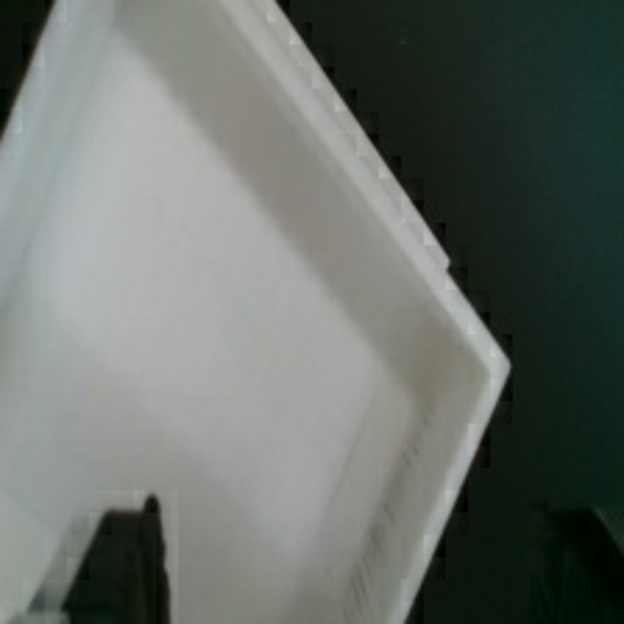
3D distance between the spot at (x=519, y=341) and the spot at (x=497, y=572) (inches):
3.1
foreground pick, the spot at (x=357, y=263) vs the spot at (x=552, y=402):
spot at (x=357, y=263)
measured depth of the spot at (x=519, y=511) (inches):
10.4
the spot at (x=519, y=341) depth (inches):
10.0
